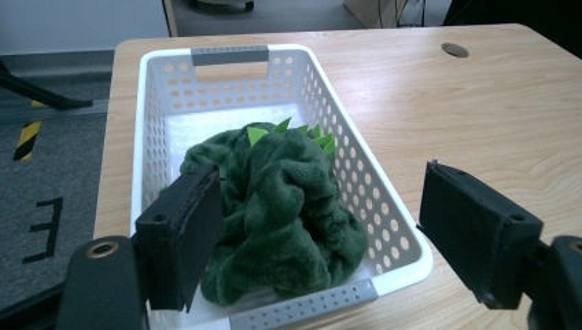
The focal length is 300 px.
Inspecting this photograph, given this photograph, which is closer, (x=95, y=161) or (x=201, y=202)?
(x=201, y=202)

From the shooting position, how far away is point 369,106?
1.291 ft

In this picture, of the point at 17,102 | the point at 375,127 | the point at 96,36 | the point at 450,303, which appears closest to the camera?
the point at 450,303

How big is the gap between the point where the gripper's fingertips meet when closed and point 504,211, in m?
0.060

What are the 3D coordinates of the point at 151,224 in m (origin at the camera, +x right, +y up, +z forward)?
(-0.030, -0.013, 0.064)

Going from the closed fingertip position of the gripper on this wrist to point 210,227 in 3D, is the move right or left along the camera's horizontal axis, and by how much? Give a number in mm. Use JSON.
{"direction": "left", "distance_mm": 33}

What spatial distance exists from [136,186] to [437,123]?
0.356 m

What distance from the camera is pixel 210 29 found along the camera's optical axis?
5.108ft

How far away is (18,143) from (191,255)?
129.6 cm

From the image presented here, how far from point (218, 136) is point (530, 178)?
1.157 ft

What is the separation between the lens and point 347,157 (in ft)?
0.851

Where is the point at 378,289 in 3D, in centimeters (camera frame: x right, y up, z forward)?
(4.9, -6.9, 16.6)

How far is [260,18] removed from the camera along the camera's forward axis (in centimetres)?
169.2

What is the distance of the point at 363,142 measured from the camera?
0.788ft

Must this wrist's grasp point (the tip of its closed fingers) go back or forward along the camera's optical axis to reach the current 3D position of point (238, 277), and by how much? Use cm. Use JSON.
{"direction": "forward", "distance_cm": 6.0}

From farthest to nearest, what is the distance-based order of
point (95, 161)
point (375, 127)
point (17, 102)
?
point (17, 102) > point (95, 161) > point (375, 127)

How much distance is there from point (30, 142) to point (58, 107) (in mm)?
154

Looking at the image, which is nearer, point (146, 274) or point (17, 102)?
point (146, 274)

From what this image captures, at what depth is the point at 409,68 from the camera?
0.466 m

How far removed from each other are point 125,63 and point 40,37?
3.749 feet

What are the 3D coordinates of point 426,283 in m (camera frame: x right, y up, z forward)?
(0.113, -0.099, 0.248)

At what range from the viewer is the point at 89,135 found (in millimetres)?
1057

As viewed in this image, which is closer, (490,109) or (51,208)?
(490,109)

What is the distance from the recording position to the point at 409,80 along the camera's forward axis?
1.455ft

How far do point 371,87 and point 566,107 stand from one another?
0.990 ft

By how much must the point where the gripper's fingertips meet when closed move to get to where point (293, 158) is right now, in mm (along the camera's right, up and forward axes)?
(-8, 12, 88)

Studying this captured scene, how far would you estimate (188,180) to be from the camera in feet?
0.281
